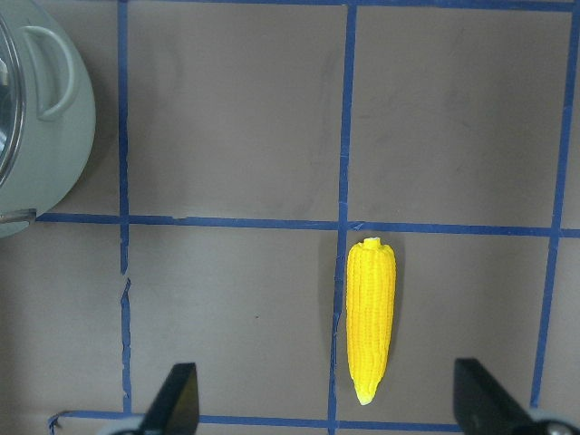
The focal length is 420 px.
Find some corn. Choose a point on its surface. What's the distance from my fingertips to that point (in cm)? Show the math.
Where the fingertips would meet: pixel (323, 370), depth ≈ 16.0 cm
Corn: pixel (372, 269), depth ≈ 42.5 cm
Forward = object depth - fingertip depth = 42.5 - 16.0 = 26.5 cm
Right of the fingertips ≈ 6.9 cm
Down from the fingertips ≈ -0.7 cm
Distance = √(forward² + right² + down²) = √(26.5² + 6.9² + (-0.7)²) = 27.4 cm
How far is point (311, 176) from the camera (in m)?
0.46
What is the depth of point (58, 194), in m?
0.41
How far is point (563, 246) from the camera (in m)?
0.46
